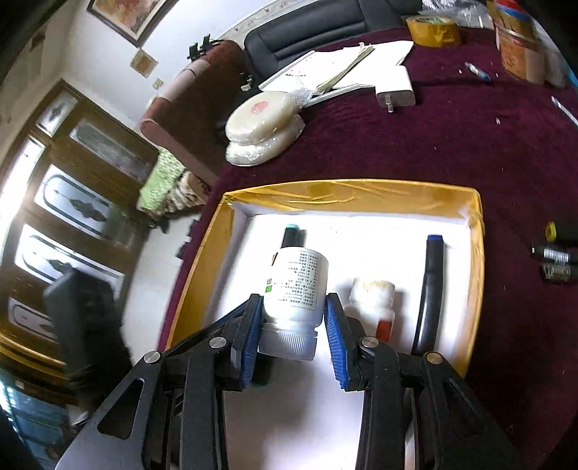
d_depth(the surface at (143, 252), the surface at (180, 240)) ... 0.505 metres
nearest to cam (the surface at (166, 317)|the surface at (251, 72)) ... The surface at (166, 317)
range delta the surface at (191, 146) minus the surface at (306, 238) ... 0.858 metres
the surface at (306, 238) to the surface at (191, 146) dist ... 1.154 metres
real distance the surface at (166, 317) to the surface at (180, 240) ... 1.818 metres
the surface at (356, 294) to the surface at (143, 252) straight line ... 2.944 metres
